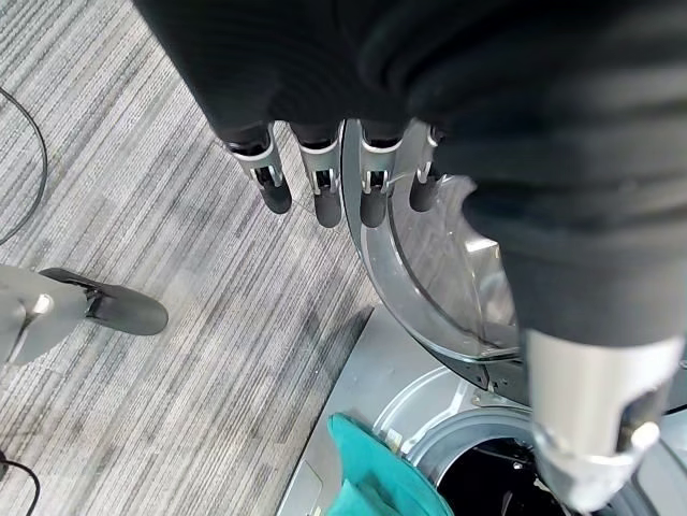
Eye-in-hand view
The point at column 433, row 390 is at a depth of 55.6 cm.
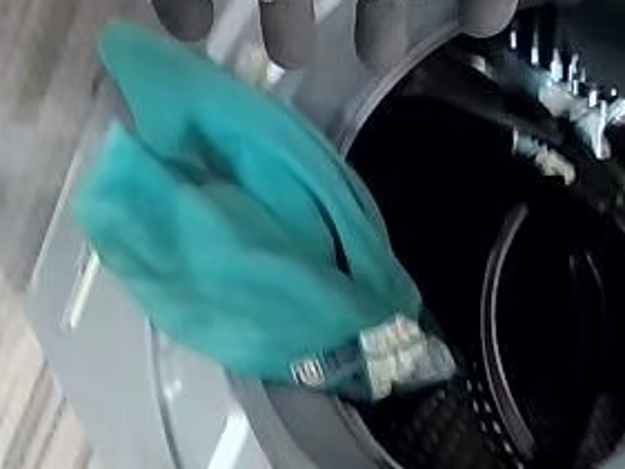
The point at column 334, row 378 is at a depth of 44.4 cm.
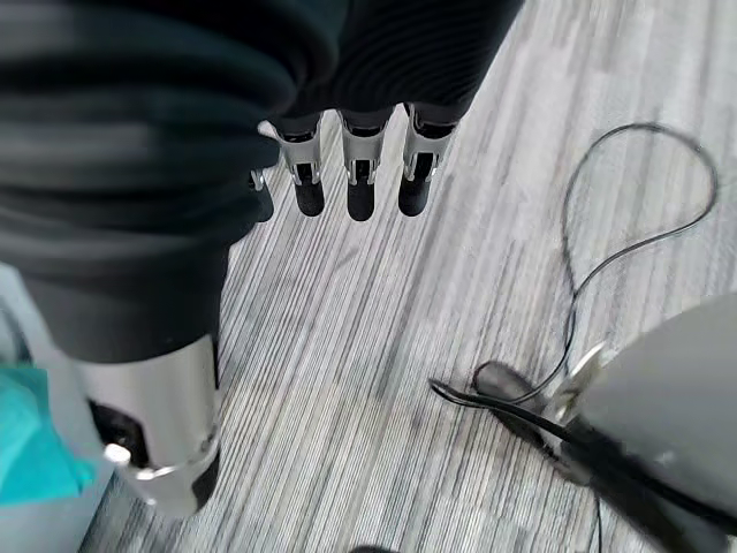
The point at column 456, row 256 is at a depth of 54.6 cm.
